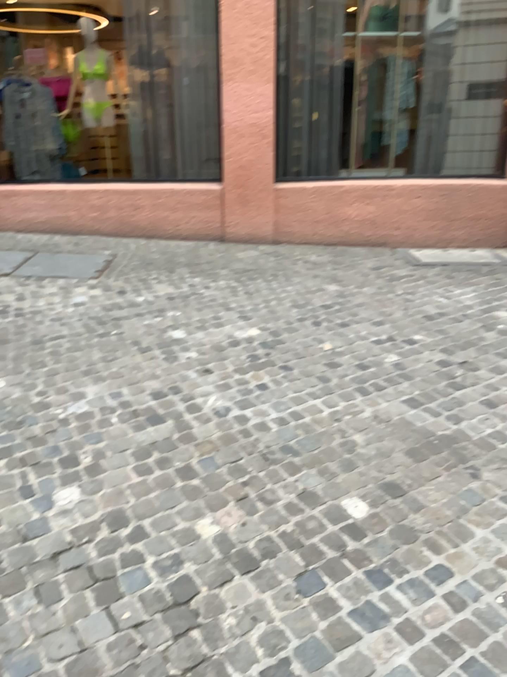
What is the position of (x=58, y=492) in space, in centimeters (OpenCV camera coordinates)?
(-75, 62, 219)

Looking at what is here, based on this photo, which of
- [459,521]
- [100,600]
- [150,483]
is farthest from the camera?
[150,483]

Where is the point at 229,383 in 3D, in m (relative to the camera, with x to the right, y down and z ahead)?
(-0.12, 0.28, 2.98)

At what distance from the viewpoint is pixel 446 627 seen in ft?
5.60

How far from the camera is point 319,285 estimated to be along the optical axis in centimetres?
435

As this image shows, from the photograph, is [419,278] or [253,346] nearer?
[253,346]

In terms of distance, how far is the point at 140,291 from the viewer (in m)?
4.18

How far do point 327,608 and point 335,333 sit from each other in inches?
79.4

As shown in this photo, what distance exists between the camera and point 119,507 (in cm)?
213

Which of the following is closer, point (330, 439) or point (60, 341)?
point (330, 439)

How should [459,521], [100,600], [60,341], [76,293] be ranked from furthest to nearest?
[76,293] > [60,341] > [459,521] > [100,600]

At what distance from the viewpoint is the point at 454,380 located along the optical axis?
9.99 feet

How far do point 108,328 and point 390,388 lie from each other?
176 centimetres

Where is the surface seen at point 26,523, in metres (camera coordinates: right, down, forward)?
(-0.81, 0.69, 2.04)

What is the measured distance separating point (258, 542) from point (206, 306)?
215 centimetres

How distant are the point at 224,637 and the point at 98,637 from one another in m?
0.37

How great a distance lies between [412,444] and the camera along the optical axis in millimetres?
2531

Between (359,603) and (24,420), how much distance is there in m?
1.68

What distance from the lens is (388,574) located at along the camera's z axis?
1.88 metres

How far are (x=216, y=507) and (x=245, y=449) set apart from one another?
1.25 feet

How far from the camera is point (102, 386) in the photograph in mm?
2916

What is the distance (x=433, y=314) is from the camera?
152 inches
